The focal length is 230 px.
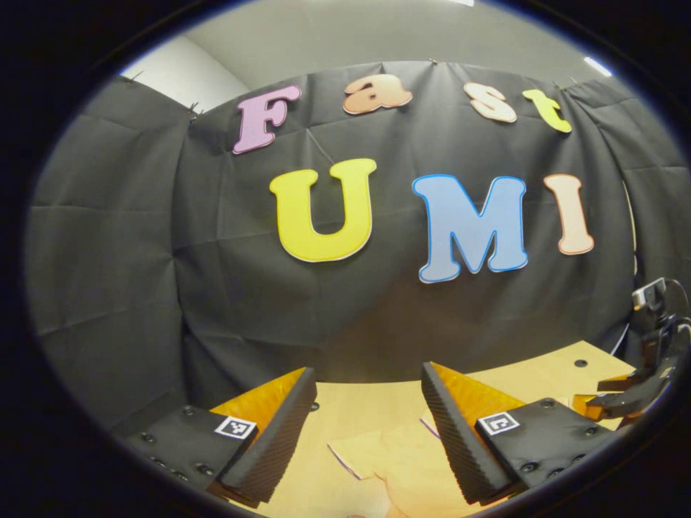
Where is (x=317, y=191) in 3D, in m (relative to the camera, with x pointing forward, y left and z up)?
(0.691, 0.092, 0.239)

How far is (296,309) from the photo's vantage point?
695 millimetres

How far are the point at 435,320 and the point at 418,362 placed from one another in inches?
6.63

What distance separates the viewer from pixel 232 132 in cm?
75.7

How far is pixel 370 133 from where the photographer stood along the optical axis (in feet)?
2.196

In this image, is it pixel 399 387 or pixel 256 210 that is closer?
pixel 399 387

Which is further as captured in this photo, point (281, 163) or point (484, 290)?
point (281, 163)

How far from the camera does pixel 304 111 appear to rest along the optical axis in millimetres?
703

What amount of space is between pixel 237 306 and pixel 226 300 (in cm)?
5.6

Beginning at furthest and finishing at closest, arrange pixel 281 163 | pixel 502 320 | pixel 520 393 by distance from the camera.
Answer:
pixel 281 163
pixel 502 320
pixel 520 393

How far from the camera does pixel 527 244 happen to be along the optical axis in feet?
1.848

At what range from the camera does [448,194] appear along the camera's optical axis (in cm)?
61.1

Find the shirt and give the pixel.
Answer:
(395, 460)

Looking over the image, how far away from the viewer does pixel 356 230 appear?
66.9 centimetres

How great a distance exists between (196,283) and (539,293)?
4.085 feet

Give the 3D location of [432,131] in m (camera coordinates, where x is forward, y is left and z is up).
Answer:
(0.627, -0.281, 0.495)

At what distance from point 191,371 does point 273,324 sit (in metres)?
0.557

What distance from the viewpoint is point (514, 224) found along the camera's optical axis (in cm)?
56.9
